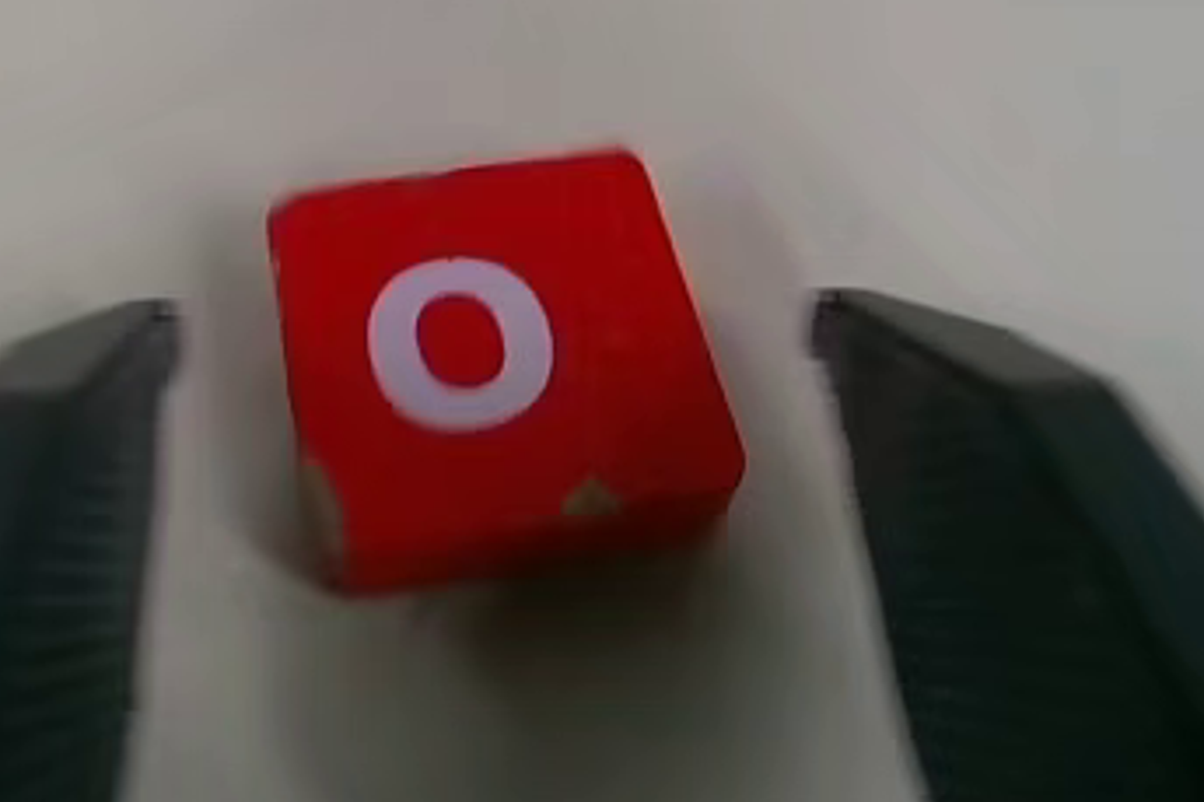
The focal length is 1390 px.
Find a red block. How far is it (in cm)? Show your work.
Location: (498, 365)
Opposite edges: (291, 401), (701, 331)
Span in pixels = √((701 − 291)² + (401 − 331)²) = 416 px
True span ≈ 3.1 cm
Depth = focal length × true span / span in pixels = 1390 × 3.1 / 416 = 10.4 cm
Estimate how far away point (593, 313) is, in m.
0.11
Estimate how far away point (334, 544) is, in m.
0.10
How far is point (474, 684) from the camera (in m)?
0.10
